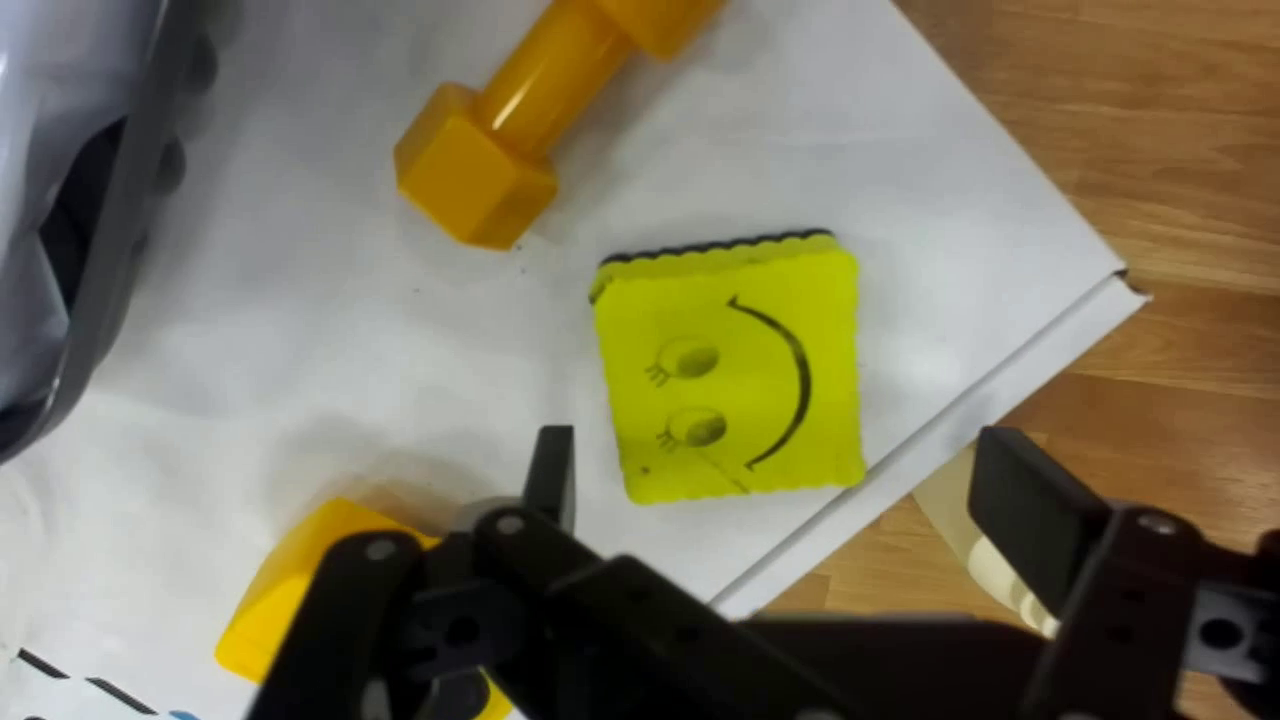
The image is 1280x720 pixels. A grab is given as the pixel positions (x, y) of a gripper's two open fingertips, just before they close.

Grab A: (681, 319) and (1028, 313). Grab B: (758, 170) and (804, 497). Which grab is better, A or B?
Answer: B

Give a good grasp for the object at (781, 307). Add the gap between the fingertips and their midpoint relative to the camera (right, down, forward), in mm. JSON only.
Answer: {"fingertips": [[565, 375], [896, 335]], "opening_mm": 72, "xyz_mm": [18, -2, 159]}

